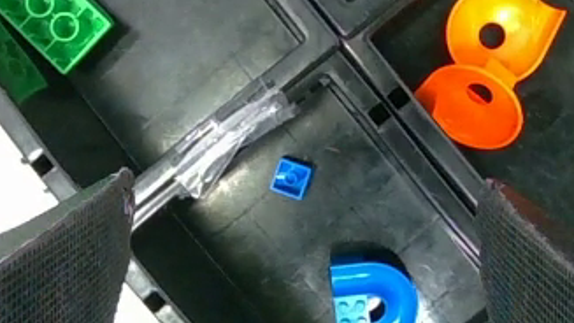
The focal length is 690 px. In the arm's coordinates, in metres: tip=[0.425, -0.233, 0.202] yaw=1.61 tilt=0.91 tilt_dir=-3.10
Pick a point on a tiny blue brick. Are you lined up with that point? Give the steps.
Tiny blue brick: pixel (294, 176)
Where the gripper would land if lowered vertically: (320, 152)
Gap right in the picture ≈ -0.012 m
Gap up in the picture ≈ -0.012 m
Picture right, in the arm's axes = (cos(yaw), sin(yaw)) = (cos(1.61), sin(1.61)) = (-0.039, 0.999)
Picture up, in the arm's axes = (-sin(yaw), cos(yaw)) = (-0.999, -0.039)
Move = gap right × picture right + gap up × picture up = -0.012 × (-0.039, 0.999) + (-0.012) × (-0.999, -0.039) = (0.012, -0.012) m
Goal = tip + move = (0.425, -0.233) + (0.012, -0.012) = (0.437, -0.245) m
Distance to move = √(0.012² + (-0.012)²) = 0.017 m
Lined up (within 0.02 m)? 0.017 < 0.02, so yes
